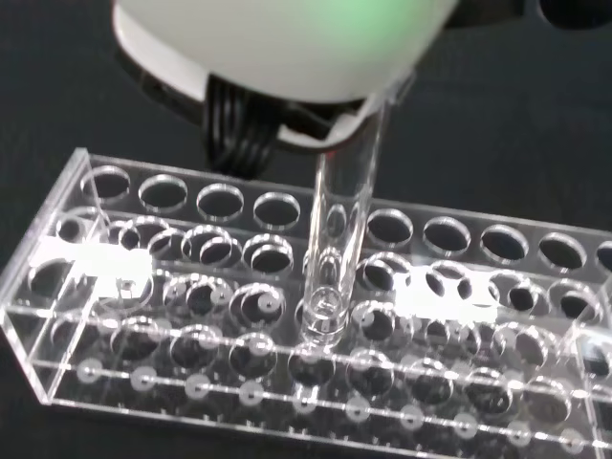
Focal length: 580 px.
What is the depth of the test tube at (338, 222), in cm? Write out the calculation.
Real size ≈ 1.8 cm
Edges: (311, 217), (365, 228)
Size in the image = √((365 - 311)² + (228 - 217)²) = 55 px
Distance = focal length × real size / size in the image = 580 × 1.8 / 55 = 19.0 cm
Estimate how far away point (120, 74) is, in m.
0.42
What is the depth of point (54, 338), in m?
0.24
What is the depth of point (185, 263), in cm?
25.6
